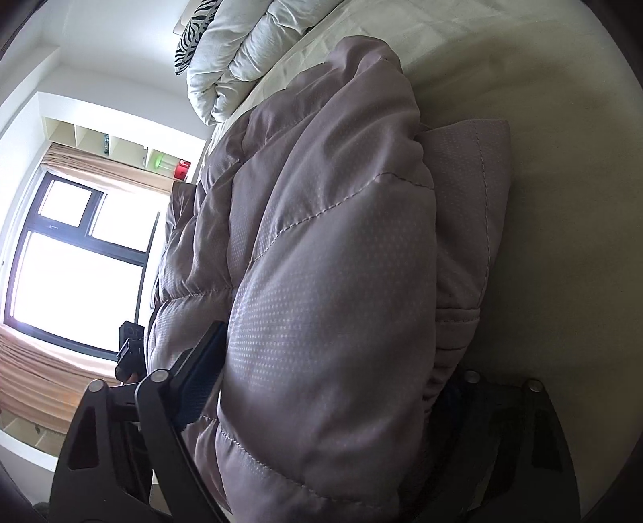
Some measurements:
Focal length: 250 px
Find the distance between the spot at <149, 223> and the camera. (in m) Number only.
2.11
Find the distance between the spot at <148, 270> and the camera. (in m) Number only.
2.00
Find the distance between the spot at <206, 73> and the camera. (in m) Number only.
0.56
Find the distance between the spot at <163, 137> and the camera. (in m) Number only.
1.56
Find the distance between the spot at <150, 223> and the camera. (in m) Number only.
2.12
Find the distance between the spot at <448, 355> and the camera. (in m) Number only.
0.07
